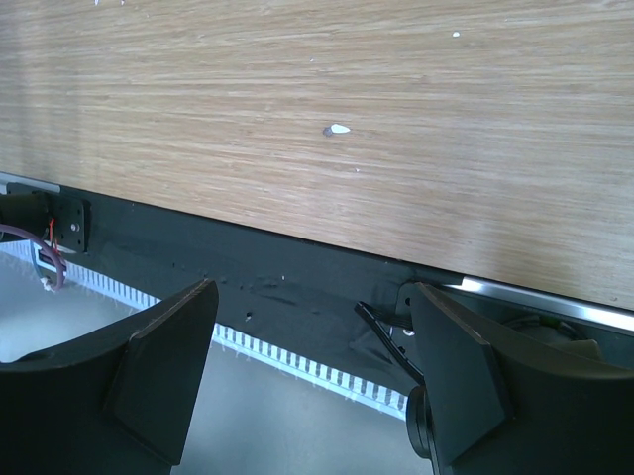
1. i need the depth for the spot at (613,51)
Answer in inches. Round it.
9 in
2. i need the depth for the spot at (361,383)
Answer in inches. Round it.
13 in
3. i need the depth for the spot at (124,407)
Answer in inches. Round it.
3 in
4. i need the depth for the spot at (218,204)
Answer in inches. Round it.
15 in
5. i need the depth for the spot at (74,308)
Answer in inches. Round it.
21 in
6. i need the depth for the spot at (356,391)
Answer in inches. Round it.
13 in
